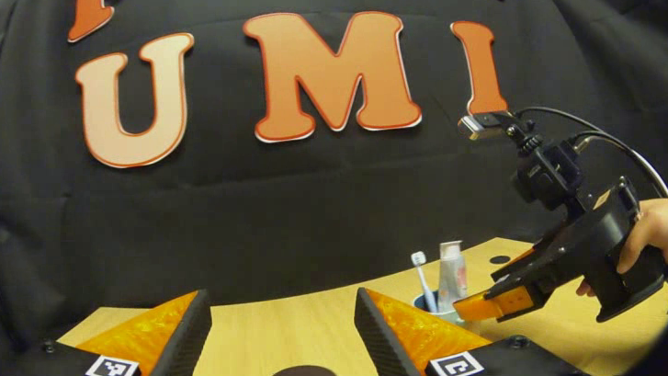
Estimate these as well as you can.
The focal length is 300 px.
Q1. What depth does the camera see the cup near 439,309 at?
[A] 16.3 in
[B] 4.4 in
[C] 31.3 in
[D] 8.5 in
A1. A

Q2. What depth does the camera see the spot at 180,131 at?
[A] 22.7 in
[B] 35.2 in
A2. A

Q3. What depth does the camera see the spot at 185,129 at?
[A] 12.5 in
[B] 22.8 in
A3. B

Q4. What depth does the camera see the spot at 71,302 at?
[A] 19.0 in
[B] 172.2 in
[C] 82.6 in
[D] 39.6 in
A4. A

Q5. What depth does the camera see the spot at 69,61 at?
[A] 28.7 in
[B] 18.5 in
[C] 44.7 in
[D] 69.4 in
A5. B

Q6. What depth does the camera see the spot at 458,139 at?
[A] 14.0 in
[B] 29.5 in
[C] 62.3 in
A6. B

